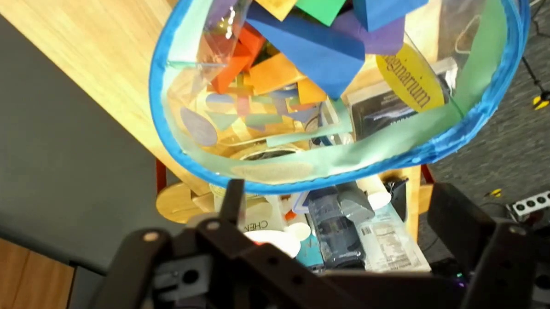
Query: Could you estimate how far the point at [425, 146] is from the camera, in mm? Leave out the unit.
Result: 368
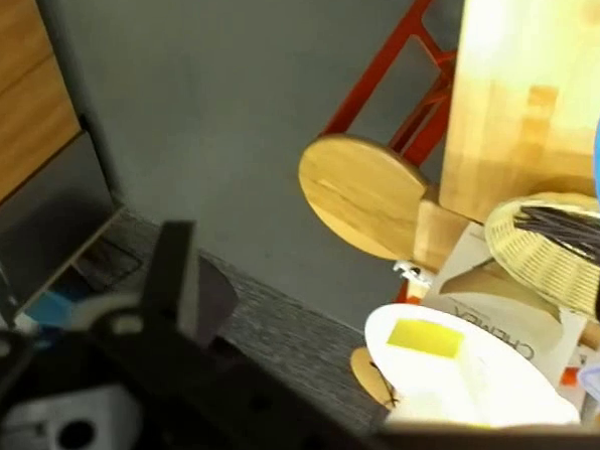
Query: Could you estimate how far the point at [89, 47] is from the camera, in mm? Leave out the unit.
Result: 3129
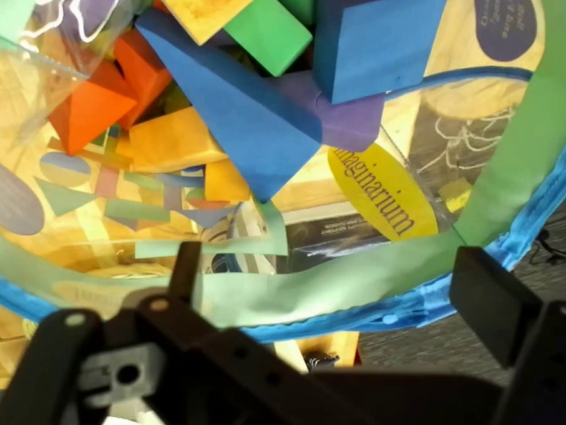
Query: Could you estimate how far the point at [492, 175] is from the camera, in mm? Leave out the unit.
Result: 283
